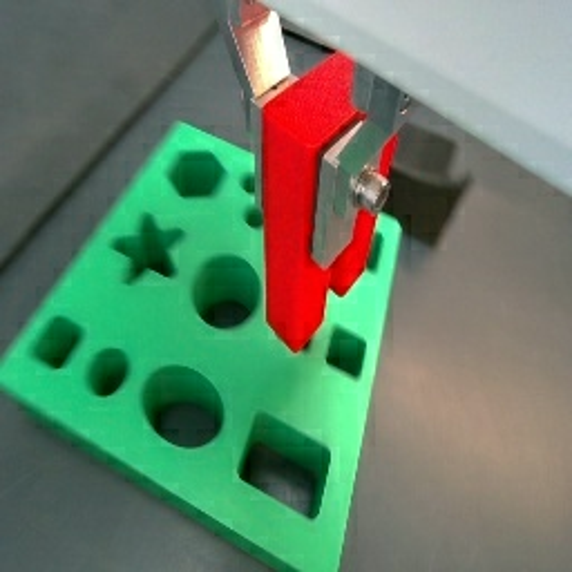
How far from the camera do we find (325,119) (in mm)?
119

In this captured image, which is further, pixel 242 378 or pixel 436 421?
pixel 436 421

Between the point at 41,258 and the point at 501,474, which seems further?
the point at 41,258

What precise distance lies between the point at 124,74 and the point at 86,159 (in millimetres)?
95

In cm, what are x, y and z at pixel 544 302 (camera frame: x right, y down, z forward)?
(27.6, 1.1, 36.0)

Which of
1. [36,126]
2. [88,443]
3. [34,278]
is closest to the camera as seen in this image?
[88,443]

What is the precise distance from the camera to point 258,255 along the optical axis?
284 mm

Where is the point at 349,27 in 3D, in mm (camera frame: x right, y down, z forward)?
(15, -42, 74)

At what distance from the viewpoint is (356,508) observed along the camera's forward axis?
0.836ft

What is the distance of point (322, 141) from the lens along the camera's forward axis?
114 millimetres

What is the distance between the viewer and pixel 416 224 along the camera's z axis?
0.371 metres

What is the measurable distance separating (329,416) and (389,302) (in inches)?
5.55

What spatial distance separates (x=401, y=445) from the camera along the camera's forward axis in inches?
10.97

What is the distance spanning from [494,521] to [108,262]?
32.7 centimetres

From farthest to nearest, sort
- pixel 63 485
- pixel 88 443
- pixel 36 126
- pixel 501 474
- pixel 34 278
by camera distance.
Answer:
pixel 36 126
pixel 34 278
pixel 501 474
pixel 63 485
pixel 88 443

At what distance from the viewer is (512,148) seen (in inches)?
2.51

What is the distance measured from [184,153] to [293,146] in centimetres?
24.2

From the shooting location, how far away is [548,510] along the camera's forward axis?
0.881 ft

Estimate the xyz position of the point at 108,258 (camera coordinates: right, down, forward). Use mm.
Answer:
(-131, -17, 267)

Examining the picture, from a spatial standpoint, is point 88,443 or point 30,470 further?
point 30,470

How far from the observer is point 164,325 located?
0.247m

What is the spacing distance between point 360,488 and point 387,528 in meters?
0.027

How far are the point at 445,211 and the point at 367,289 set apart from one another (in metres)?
0.130
